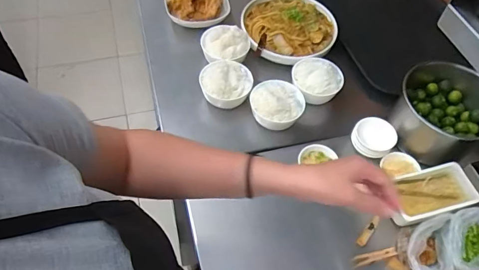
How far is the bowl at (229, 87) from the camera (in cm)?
78.2
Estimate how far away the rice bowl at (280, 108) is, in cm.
76.1
